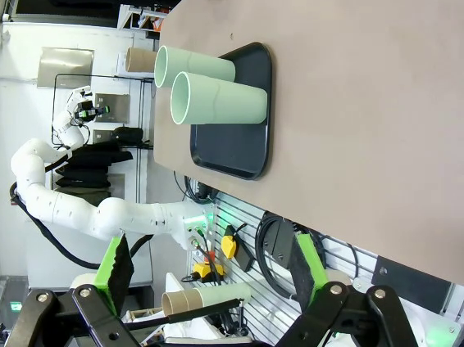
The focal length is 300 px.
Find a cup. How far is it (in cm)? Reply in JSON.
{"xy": [173, 60], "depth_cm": 54.4}
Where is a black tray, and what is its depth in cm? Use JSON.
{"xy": [231, 150], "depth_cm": 63.6}
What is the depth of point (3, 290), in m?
3.557
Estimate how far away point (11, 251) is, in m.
3.729
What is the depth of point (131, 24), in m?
3.355
